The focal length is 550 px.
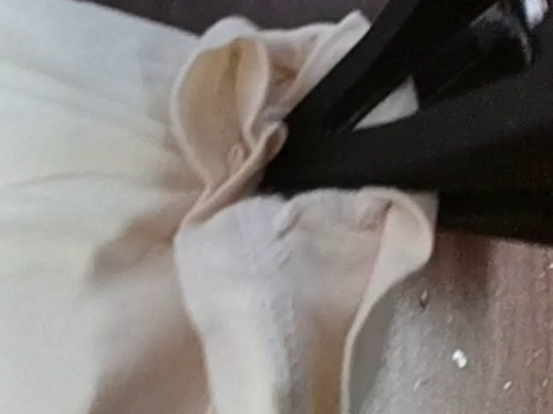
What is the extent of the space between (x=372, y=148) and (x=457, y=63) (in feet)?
0.116

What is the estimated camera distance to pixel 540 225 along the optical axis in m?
0.091

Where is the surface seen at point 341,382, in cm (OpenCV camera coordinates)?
(1.1, 2.7, 8.3)

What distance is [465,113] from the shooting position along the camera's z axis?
0.265 feet

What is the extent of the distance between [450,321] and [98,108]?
10.2 centimetres

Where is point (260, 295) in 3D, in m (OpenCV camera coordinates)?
(-0.002, 0.013, 0.082)

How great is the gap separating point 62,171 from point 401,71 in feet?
0.243

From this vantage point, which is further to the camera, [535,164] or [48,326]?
[48,326]

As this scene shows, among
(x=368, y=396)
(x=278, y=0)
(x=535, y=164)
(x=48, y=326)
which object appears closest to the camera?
(x=535, y=164)

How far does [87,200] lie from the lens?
0.110 meters

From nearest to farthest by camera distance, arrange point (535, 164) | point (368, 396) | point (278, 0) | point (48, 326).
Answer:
point (535, 164)
point (48, 326)
point (368, 396)
point (278, 0)

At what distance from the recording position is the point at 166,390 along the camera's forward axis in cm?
10.8

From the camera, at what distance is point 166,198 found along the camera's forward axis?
0.115 metres

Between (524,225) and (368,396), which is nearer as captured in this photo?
(524,225)

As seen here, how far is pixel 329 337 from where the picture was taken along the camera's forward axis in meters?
0.084

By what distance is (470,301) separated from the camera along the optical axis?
5.57 inches

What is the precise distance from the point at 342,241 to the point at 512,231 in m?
0.033

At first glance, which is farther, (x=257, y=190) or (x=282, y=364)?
(x=257, y=190)

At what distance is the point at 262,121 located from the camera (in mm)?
108

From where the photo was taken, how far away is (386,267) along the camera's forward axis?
90mm

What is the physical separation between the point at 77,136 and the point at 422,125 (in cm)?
7.3

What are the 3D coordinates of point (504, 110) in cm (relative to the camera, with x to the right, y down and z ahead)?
(3.3, -1.4, 7.4)
